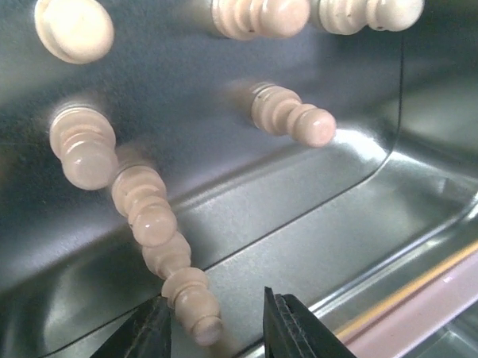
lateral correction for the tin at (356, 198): right
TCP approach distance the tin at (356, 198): 6.2 centimeters
